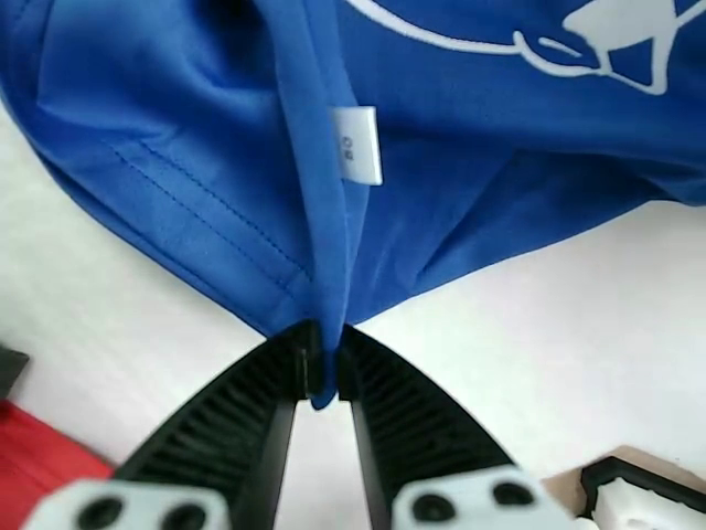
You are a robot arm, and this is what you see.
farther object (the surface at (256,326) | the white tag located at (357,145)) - the surface at (256,326)
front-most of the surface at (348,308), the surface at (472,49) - the surface at (472,49)
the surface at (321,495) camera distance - 21.1 cm
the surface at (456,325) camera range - 17.9 cm
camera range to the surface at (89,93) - 14.5 cm
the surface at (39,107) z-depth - 14.6 cm
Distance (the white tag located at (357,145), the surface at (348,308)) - 5.6 cm
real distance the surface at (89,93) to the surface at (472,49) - 11.0 cm
